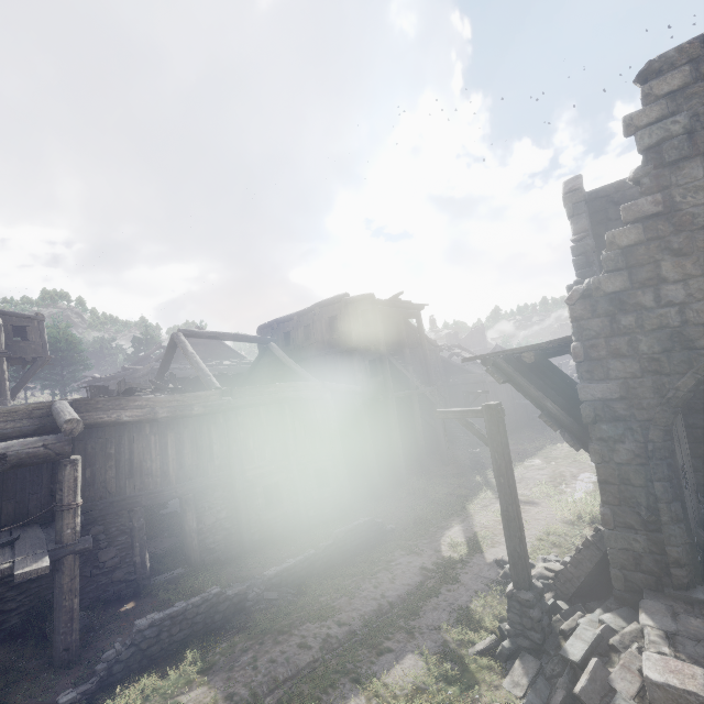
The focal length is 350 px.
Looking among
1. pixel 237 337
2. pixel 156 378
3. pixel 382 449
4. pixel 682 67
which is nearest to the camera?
pixel 682 67

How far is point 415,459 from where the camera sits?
24172mm

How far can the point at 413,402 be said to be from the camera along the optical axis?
2148cm

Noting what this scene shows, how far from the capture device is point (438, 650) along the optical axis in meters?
6.86

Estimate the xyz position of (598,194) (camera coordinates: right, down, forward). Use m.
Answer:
(8.08, -5.17, 11.52)

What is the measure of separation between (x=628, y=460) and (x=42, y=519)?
44.9ft

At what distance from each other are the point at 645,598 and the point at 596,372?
165 inches

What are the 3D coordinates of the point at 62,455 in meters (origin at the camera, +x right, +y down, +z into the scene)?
(-6.44, 2.31, 7.82)

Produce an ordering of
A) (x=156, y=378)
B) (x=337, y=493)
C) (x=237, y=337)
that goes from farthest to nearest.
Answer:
(x=237, y=337), (x=156, y=378), (x=337, y=493)

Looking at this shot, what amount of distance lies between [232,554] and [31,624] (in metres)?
5.10

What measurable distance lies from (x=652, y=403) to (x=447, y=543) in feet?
24.5

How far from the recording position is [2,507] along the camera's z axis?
28.2 feet

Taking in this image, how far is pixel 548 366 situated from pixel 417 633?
331 inches

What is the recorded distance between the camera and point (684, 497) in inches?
257

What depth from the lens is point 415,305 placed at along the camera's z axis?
22531 mm

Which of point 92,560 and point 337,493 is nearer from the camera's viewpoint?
point 92,560

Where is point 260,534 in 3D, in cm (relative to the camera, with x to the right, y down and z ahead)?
(-335, 664, 1284)

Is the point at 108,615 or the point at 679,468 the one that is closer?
the point at 679,468

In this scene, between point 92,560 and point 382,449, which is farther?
point 382,449

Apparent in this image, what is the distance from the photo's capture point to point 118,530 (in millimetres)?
10062

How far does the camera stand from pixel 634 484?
6789 mm

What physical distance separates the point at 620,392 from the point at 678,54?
6.11 meters

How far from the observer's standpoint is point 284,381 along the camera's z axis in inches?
719
